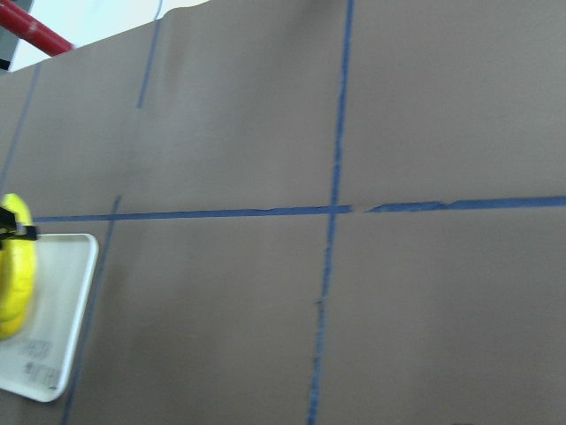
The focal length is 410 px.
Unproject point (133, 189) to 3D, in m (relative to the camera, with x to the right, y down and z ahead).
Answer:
(-0.253, -0.037, 0.690)

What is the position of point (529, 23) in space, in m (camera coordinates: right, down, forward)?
(0.273, -0.208, 0.452)

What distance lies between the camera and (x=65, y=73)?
916 mm

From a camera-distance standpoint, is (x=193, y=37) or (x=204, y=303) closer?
(x=204, y=303)

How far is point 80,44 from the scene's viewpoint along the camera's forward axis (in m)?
1.124

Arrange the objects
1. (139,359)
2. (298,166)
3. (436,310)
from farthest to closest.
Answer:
1. (139,359)
2. (298,166)
3. (436,310)

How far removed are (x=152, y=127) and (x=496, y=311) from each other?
591 mm

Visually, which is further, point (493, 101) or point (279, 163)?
point (279, 163)

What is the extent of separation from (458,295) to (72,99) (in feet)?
2.738

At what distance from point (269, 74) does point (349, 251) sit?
0.995 ft

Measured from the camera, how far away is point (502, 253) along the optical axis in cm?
40.2

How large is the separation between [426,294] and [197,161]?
0.390 m

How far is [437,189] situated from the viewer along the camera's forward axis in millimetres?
450

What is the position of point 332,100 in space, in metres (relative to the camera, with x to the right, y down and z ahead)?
(0.065, -0.148, 0.548)

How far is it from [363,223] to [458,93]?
7.26 inches

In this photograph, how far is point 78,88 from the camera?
868 millimetres

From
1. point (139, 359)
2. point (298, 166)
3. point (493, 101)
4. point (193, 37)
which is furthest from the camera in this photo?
point (193, 37)

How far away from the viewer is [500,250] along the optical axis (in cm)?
40.4

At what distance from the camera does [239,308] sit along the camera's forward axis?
0.527 m

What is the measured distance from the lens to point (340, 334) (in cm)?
45.6

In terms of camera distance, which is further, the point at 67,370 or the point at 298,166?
the point at 67,370

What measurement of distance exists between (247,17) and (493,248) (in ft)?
1.712

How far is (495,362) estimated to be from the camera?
380 millimetres
